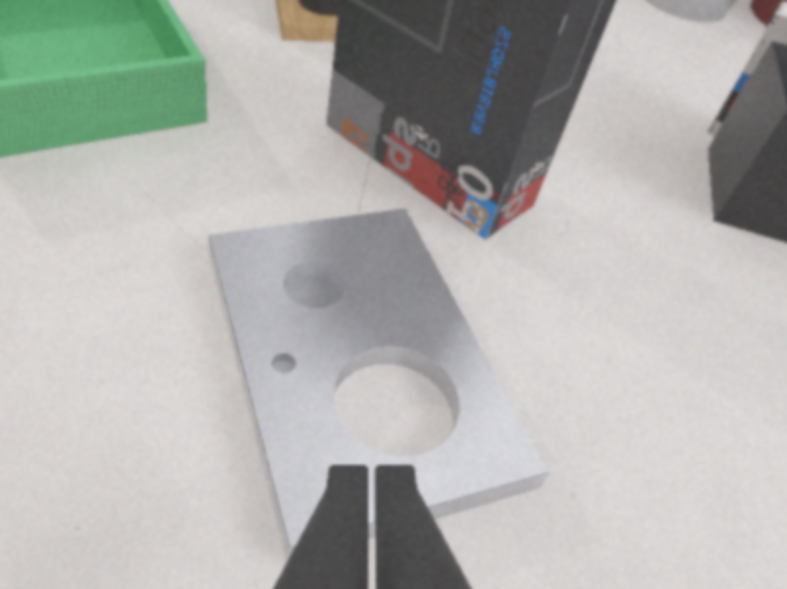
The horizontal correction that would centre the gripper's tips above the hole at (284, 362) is 5.5 centimeters.
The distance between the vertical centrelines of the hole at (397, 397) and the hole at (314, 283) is 4.7 centimeters.
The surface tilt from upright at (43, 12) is 90°.
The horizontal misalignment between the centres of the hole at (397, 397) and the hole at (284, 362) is 3.3 centimeters.
